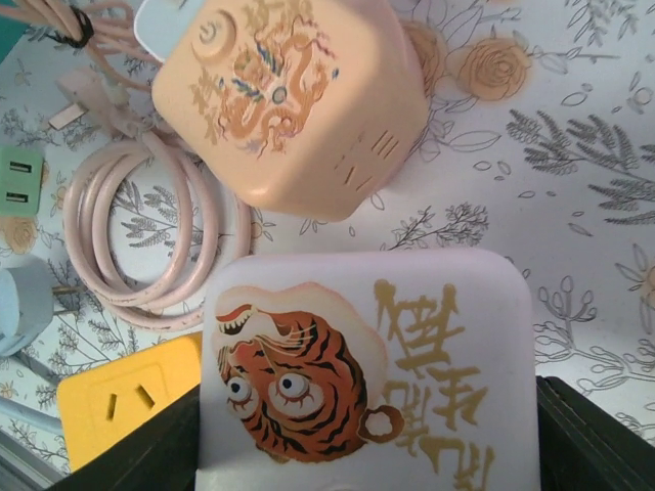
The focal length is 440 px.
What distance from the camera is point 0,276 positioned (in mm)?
246

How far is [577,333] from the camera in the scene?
0.516 feet

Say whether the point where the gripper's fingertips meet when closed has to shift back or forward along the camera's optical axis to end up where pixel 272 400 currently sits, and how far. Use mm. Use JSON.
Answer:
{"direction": "back", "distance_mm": 22}

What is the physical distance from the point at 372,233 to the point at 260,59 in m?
0.097

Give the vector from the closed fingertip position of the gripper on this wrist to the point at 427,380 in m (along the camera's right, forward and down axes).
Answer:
(0.004, -0.030, -0.015)

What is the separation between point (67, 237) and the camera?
0.252m

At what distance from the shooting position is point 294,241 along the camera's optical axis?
0.211 meters

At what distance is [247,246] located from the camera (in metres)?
0.219

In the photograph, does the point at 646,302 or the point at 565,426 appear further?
the point at 646,302

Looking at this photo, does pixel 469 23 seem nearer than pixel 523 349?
No

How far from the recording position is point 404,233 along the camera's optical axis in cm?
18.8

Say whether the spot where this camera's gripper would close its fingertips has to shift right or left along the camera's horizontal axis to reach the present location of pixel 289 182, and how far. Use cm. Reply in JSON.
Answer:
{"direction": "left", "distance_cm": 2.1}

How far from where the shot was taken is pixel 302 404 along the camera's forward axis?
0.070 m

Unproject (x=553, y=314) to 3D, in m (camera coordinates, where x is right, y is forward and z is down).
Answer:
(0.087, 0.161, 0.027)

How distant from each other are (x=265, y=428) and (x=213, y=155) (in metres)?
0.077

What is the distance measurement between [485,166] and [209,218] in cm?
13.2

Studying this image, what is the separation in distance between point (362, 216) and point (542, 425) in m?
0.130

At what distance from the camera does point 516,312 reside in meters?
0.063

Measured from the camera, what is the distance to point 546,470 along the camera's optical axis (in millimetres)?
79

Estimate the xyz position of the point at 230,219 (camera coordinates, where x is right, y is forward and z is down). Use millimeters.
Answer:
(-48, 225, -13)

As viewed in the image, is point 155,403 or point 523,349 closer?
point 523,349

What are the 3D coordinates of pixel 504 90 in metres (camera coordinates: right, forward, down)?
(0.072, 0.173, -0.063)

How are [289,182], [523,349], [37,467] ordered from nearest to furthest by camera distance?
[523,349] < [289,182] < [37,467]

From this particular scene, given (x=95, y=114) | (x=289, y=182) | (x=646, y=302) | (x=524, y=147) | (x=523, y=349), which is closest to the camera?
(x=523, y=349)

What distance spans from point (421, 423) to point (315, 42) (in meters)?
0.092

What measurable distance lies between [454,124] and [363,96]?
0.085m

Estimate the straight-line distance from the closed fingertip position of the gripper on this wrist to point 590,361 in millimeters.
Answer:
107
